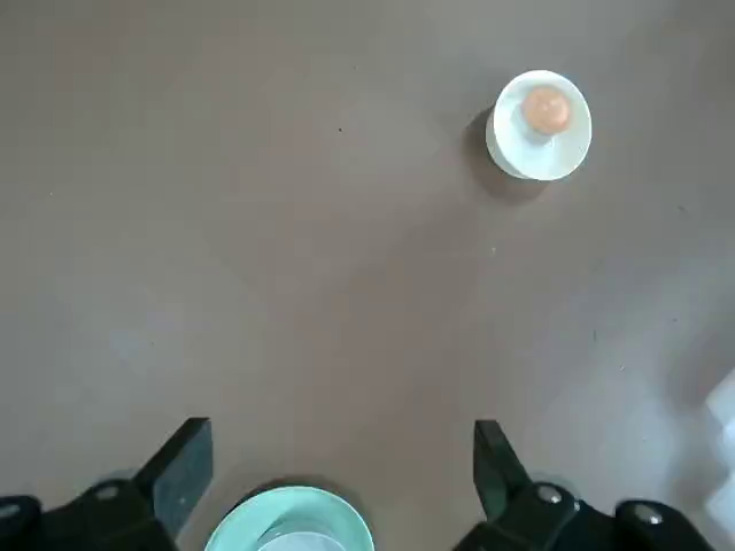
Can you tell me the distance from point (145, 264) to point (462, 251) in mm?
345

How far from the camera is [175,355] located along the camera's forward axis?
464mm

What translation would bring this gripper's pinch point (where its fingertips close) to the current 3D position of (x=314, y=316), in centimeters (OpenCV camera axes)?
(-5.2, -1.3, 33.4)

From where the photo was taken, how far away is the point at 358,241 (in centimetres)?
49.6

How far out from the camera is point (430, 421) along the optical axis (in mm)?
519

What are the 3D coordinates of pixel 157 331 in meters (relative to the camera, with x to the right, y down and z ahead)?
(-0.220, 0.051, 0.460)

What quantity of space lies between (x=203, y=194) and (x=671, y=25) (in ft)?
2.002

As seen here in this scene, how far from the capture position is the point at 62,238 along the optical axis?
44.1 centimetres

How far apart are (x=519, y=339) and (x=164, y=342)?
40.1 centimetres

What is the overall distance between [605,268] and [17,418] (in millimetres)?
674

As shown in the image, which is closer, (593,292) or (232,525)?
(232,525)

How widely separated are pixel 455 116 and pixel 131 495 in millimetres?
502

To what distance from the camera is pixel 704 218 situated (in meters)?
0.580

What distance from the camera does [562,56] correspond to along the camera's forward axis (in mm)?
535

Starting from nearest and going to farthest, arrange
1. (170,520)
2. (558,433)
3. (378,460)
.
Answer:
(170,520) → (378,460) → (558,433)

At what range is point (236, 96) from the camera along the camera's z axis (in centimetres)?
46.7

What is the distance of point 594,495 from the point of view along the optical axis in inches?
22.18

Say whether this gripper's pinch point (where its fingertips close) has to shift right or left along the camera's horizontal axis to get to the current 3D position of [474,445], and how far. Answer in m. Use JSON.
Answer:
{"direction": "right", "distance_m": 0.041}

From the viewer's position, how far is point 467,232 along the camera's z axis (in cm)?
52.0

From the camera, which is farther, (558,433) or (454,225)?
(558,433)

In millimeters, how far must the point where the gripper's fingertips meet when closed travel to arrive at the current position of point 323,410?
354

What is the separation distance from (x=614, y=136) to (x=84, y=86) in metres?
0.601

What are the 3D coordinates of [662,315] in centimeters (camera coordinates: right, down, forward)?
(37.9, 4.3, 57.3)

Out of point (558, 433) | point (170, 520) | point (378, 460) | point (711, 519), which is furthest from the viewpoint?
point (711, 519)

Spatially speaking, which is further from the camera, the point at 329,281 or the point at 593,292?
the point at 593,292

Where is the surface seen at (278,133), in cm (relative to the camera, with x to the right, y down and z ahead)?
(-9.7, -15.9, 47.6)

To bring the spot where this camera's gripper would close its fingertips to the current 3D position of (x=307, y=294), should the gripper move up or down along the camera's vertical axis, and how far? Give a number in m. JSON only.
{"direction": "up", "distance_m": 0.037}
